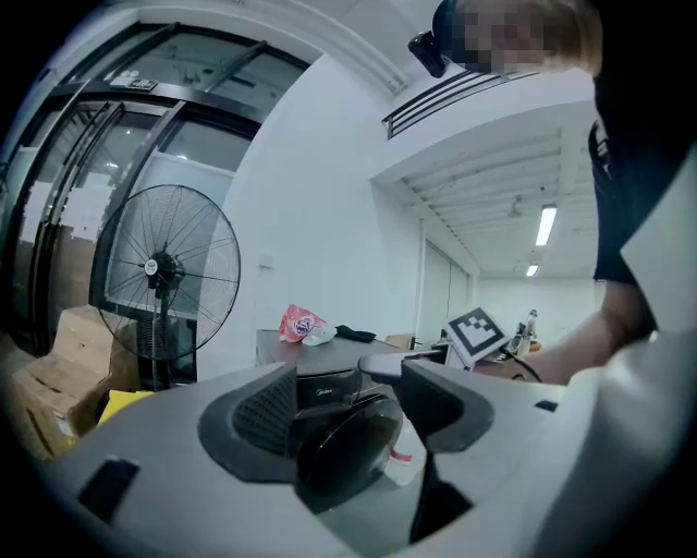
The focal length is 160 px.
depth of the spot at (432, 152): 119.9 centimetres
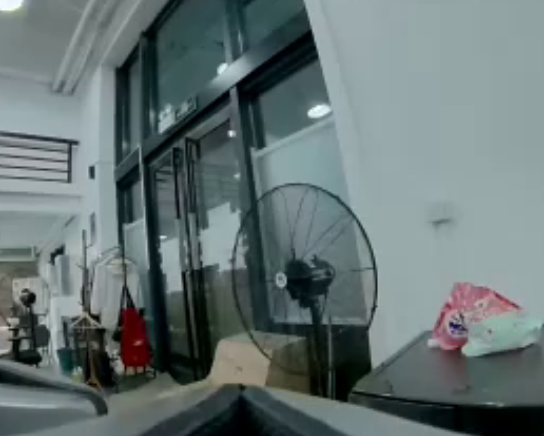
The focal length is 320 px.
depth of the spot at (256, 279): 225.2 centimetres
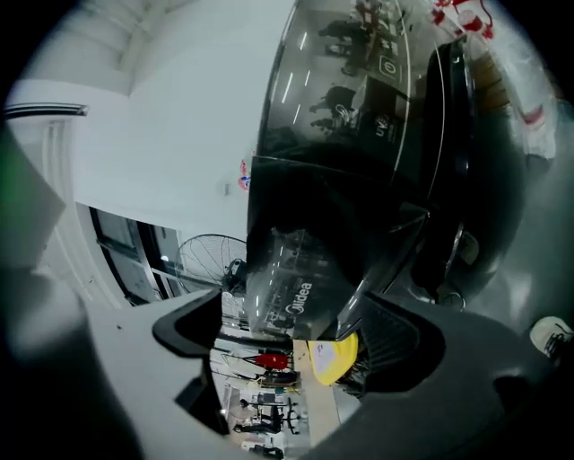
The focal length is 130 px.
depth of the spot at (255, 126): 71.4 centimetres
